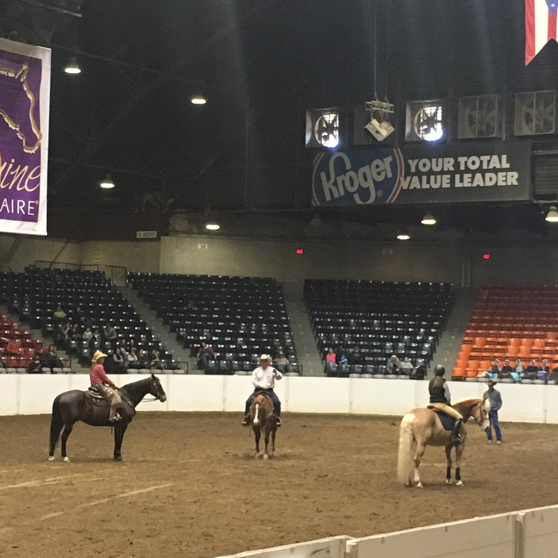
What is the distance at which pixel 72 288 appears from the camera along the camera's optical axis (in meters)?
32.1

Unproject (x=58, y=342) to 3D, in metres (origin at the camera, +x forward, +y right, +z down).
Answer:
(27.92, -6.49, 1.85)

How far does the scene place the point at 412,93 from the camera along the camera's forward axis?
2948 cm

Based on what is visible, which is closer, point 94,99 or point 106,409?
point 106,409

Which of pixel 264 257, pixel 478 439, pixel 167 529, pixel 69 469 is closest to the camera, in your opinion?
pixel 167 529

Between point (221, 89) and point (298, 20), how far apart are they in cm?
442

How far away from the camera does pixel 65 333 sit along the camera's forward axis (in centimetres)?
2803

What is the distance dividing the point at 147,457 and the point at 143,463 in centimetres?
90

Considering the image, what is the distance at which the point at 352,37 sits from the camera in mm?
29484

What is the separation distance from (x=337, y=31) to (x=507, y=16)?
198 inches

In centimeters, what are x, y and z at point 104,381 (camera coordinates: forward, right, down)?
(1548, -284, 167)

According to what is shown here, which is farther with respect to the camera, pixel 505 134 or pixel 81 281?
pixel 81 281

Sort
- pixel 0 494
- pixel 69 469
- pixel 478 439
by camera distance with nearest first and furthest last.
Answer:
pixel 0 494
pixel 69 469
pixel 478 439

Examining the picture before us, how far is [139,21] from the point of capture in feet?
84.8

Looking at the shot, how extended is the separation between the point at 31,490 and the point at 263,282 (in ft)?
78.4

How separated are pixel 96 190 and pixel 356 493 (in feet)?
84.0

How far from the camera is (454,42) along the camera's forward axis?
1142 inches

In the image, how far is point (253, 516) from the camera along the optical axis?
35.6 ft

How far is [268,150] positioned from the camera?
32.2 metres

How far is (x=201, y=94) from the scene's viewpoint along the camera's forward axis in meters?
29.0

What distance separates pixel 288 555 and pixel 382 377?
2306 centimetres

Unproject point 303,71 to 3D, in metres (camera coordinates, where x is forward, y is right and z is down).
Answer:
(31.05, 0.81, -6.77)
